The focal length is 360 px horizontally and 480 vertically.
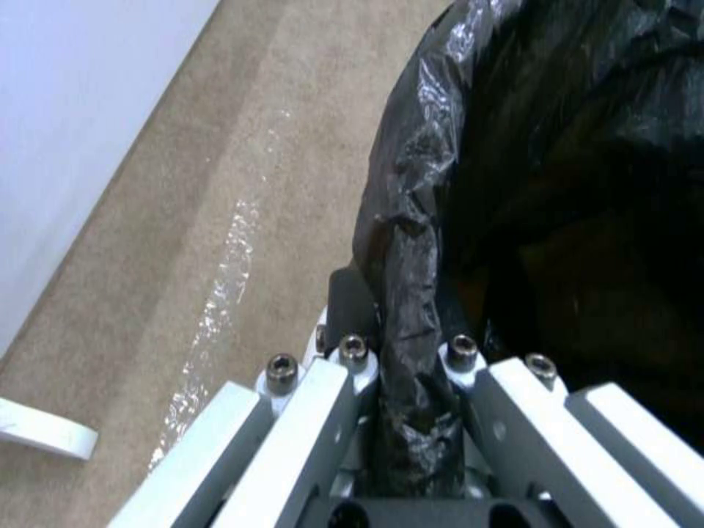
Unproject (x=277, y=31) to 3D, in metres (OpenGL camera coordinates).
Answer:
(-0.179, 0.416, -0.857)

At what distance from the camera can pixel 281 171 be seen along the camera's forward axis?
687 millimetres

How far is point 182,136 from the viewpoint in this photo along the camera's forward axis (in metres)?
0.677

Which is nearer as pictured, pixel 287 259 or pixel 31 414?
pixel 31 414

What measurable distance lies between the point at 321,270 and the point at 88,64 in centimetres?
40.2

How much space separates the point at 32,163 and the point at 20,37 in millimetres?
109

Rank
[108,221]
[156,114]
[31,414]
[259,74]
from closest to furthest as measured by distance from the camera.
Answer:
[31,414], [108,221], [156,114], [259,74]

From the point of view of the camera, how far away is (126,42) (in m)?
0.560

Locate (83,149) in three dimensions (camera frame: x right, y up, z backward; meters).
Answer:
(-0.392, 0.124, -0.517)

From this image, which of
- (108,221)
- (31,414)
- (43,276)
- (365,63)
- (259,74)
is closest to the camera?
(31,414)

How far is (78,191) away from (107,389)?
225 millimetres

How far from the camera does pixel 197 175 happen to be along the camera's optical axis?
0.646 m

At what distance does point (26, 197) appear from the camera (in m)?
0.441

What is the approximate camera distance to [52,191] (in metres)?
0.478

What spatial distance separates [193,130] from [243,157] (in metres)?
0.106

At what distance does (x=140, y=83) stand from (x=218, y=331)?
35.8 cm

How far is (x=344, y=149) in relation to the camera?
74.6 centimetres

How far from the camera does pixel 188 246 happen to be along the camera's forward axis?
0.586m

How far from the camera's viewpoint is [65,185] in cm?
49.9

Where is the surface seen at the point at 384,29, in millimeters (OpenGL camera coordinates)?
(86, 467, -954)

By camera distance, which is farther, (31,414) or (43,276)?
(43,276)

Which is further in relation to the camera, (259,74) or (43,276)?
(259,74)

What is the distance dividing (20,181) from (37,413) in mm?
208
